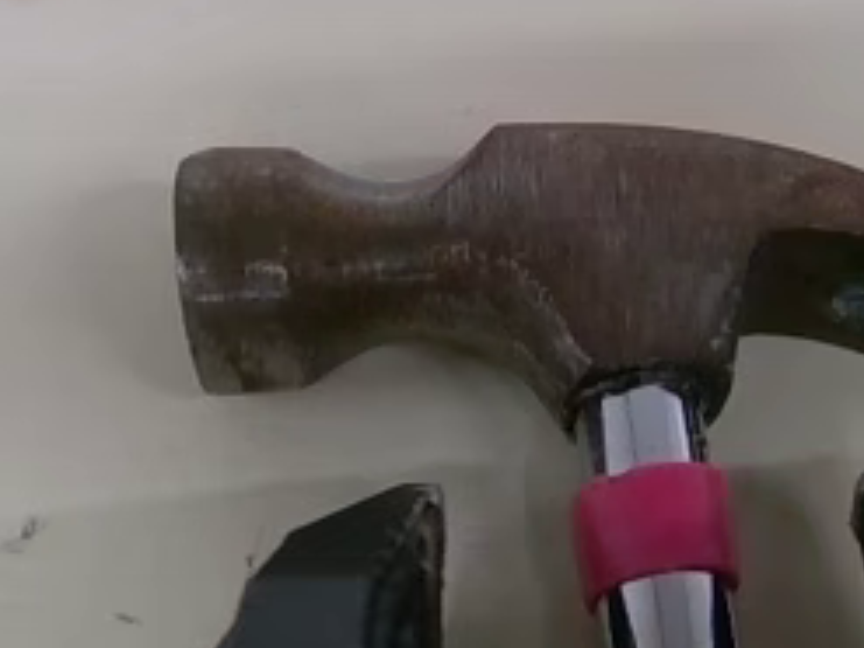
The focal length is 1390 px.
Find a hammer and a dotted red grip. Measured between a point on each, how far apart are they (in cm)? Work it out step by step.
Hammer: at (599, 260), depth: about 10.2 cm
Dotted red grip: at (645, 523), depth: about 9.3 cm
Offset across the image: about 1.9 cm
Depth offset = 10.2 - 9.3 = 0.9 cm
Distance = sqrt(offset across the image^2 + depth offset^2) = sqrt(1.9^2 + 0.9^2) = 2.1 cm
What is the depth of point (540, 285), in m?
0.10
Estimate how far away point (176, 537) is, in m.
0.11
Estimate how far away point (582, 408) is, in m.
0.10
